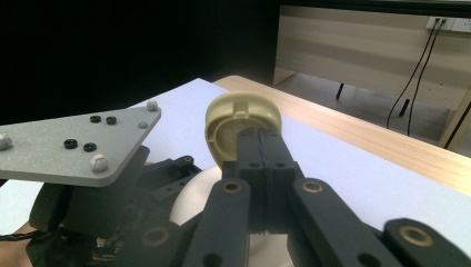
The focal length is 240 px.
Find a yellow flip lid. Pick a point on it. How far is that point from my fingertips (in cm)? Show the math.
Where the fingertips would meet: at (254, 147), depth: about 11.2 cm
Yellow flip lid: at (242, 126), depth: about 10.6 cm
Forward = object depth - fingertip depth = 10.6 - 11.2 = -0.6 cm
Right of the fingertips: about -0.5 cm
Down from the fingertips: about -1.0 cm
Straight-line distance = sqrt(forward^2 + right^2 + down^2) = sqrt((-0.6)^2 + (-0.5)^2 + (-1.0)^2) = 1.3 cm
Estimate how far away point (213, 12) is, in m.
0.905
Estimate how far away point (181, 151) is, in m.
0.339
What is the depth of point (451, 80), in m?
1.056
